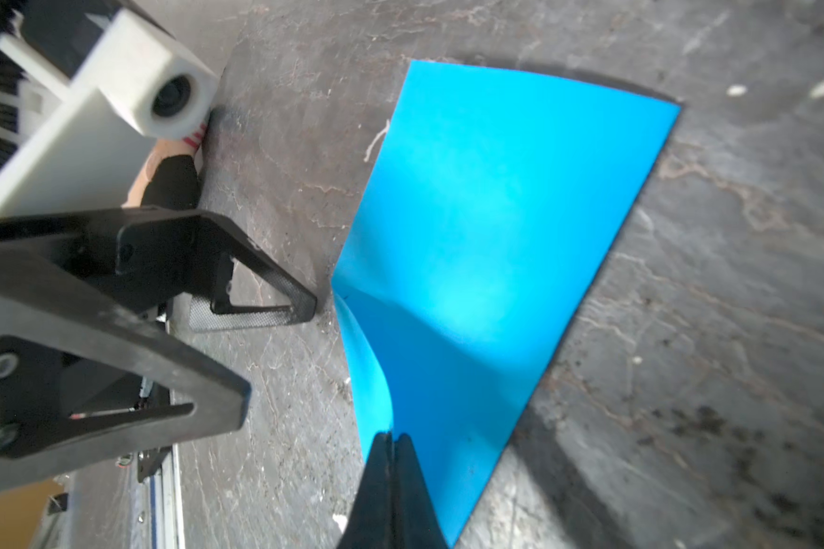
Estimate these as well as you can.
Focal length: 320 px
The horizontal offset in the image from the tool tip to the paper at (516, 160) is 0.05 m to the right.
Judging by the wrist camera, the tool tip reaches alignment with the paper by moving up.
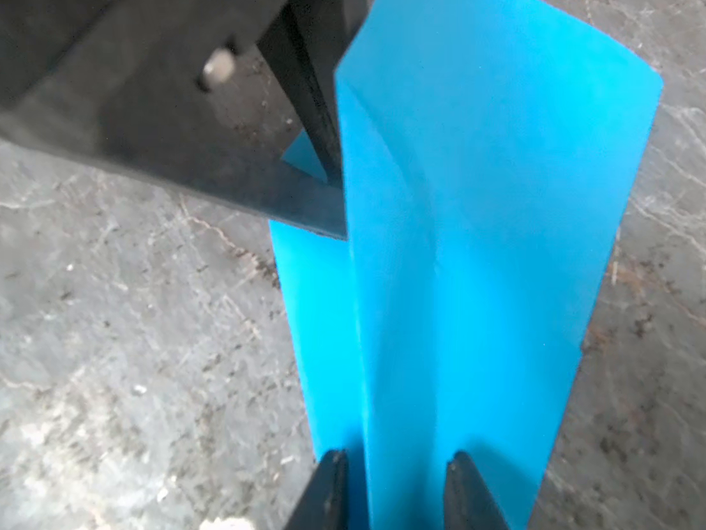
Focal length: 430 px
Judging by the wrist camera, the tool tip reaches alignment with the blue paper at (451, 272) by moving up.
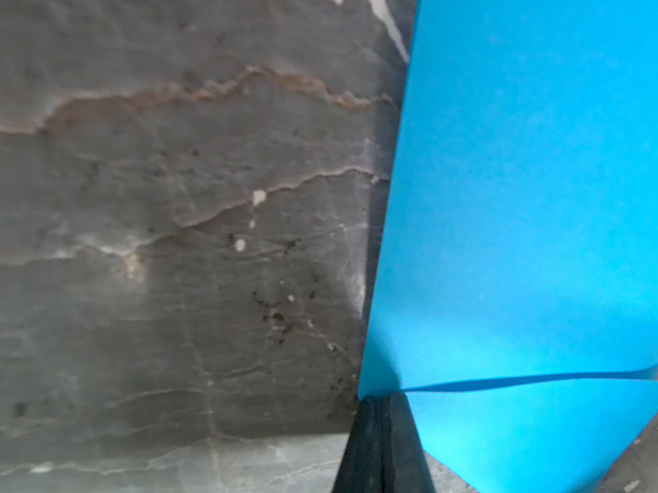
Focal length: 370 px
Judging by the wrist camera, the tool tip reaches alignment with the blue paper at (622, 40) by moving up.
